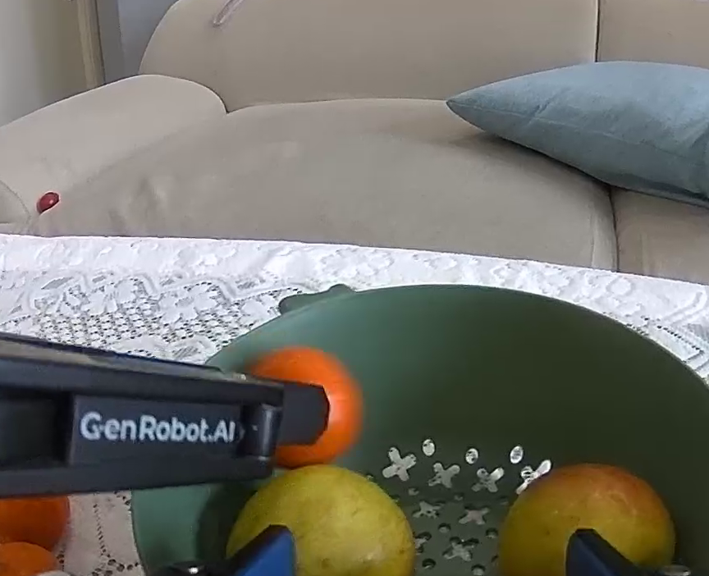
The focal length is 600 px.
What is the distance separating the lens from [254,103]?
49.36 inches

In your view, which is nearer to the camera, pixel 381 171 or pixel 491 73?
pixel 381 171

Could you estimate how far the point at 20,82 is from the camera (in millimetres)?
2380

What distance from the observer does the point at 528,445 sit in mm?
261

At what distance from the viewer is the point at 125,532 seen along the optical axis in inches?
10.06

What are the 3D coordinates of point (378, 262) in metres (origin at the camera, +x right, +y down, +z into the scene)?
(0.019, -0.020, 0.486)

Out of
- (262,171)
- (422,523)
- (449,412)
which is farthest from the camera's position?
(262,171)

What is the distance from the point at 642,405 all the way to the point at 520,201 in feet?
1.36

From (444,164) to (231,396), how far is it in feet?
1.98

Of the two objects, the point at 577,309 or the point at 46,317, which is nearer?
the point at 577,309

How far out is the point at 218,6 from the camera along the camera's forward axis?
1259 millimetres

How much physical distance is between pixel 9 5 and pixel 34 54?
0.29 metres

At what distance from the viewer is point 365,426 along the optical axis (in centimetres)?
27.2

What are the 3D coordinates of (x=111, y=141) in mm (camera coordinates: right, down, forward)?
(-411, -257, 965)

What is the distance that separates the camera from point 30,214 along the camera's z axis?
0.79 metres

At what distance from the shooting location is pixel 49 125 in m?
0.94

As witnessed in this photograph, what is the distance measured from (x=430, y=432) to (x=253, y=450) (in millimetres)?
173
